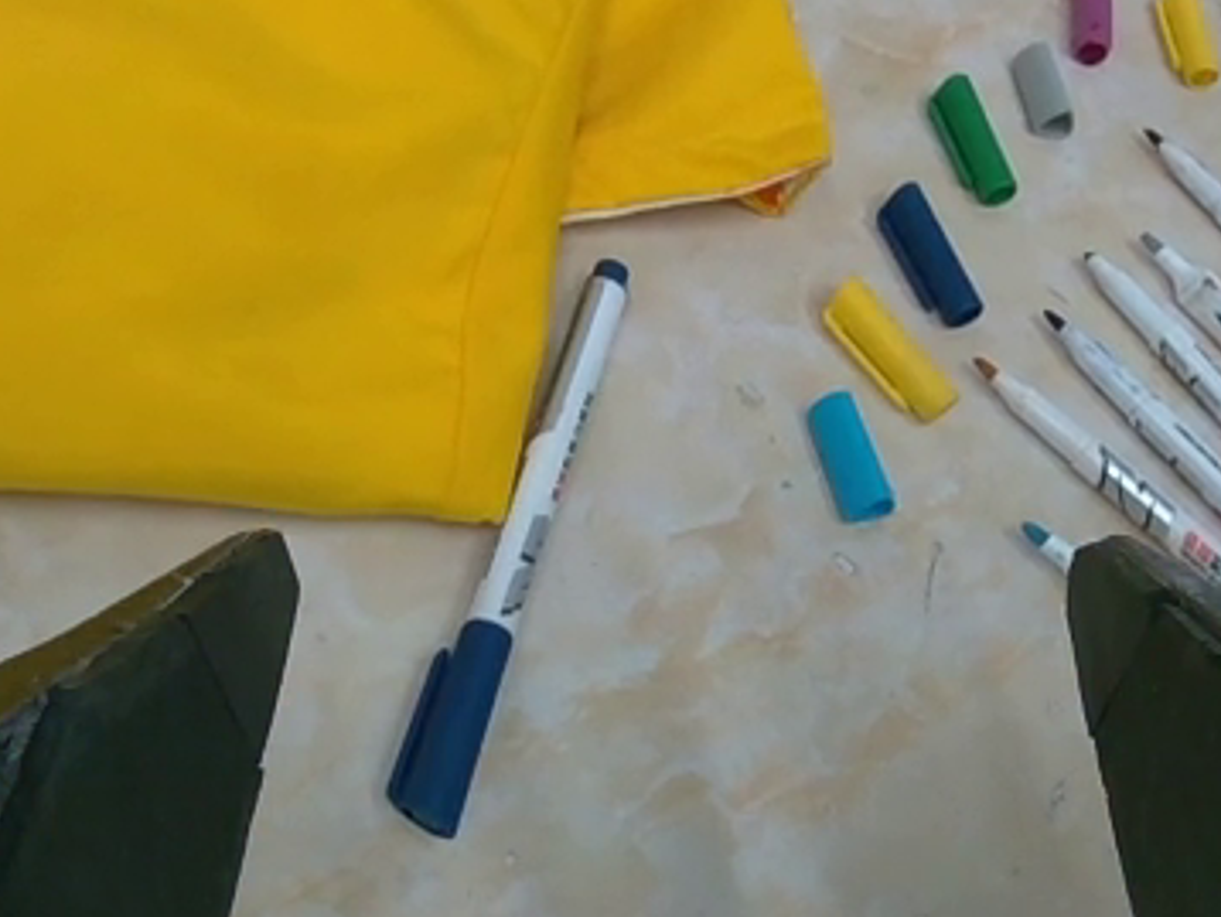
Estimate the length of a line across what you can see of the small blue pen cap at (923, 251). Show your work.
True span ≈ 4.2 cm
Endpoints: (893, 194), (963, 326)
Apparent span = √((963 − 893)² + (326 − 194)²) = 149 px
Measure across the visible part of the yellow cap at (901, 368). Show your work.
True span ≈ 3.9 cm
Endpoints: (836, 295), (940, 413)
Apparent span = √((940 − 836)² + (413 − 295)²) = 157 px
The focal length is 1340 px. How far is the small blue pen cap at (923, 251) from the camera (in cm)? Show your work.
Depth = focal length × true span / apparent span = 1340 × 4.2 / 149 = 37.8 cm
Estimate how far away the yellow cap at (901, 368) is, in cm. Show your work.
Depth = focal length × true span / apparent span = 1340 × 3.9 / 157 = 33.3 cm
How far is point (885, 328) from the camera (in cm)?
33.6
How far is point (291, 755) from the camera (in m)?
0.251
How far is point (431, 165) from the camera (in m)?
0.293
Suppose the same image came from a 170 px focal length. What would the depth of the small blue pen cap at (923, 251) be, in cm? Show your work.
Depth = focal length × true span / apparent span = 170 × 4.2 / 149 = 4.8 cm
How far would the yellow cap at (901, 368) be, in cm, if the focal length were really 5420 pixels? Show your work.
Depth = focal length × true span / apparent span = 5420 × 3.9 / 157 = 134.6 cm
